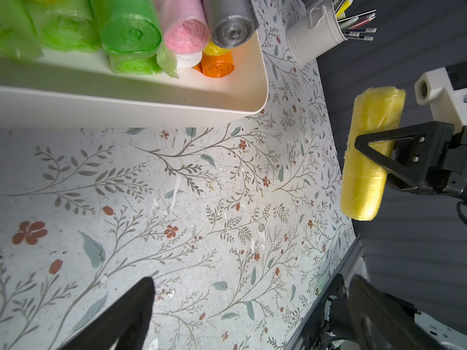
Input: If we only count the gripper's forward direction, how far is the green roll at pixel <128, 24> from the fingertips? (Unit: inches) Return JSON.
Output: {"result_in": 4.2}
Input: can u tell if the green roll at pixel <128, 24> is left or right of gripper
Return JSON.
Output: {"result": "left"}
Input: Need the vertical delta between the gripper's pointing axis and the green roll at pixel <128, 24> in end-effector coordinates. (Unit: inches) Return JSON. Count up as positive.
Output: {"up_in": 4.5}
